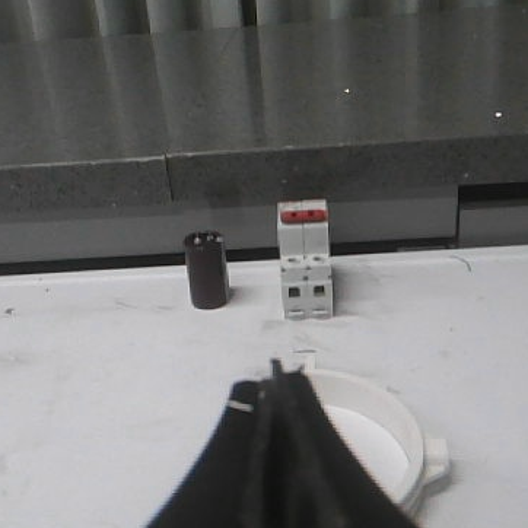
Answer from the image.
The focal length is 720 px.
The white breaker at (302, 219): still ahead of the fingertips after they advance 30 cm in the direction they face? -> Yes
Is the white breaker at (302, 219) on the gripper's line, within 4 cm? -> No
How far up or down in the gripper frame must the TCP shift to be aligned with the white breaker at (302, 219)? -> It's 9.2 cm down.
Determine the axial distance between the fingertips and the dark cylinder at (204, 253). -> 37.5 cm along the approach axis.
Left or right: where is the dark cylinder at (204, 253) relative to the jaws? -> For the dark cylinder at (204, 253), it's left.
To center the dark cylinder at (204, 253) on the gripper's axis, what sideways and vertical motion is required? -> Shift 4.6 cm left and 12.0 cm down.
